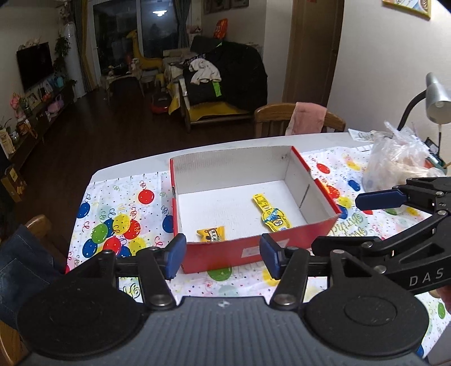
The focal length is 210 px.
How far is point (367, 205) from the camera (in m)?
0.172
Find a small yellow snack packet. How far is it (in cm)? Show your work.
Pixel: (211, 234)
Edges: (200, 237), (224, 233)
Apparent size = √((224 - 200)² + (237 - 233)²) = 24 px
Real size ≈ 4.6 cm
Distance = focal length · real size / apparent size = 210 · 4.6 / 24 = 40.2 cm
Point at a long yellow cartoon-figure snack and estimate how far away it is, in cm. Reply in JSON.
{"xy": [271, 214], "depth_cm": 44.1}
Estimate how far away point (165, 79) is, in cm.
310.3
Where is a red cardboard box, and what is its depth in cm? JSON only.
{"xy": [254, 250], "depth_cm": 32.9}
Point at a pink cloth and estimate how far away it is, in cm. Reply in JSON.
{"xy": [307, 118], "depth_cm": 87.1}
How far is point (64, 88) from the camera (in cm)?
273.7
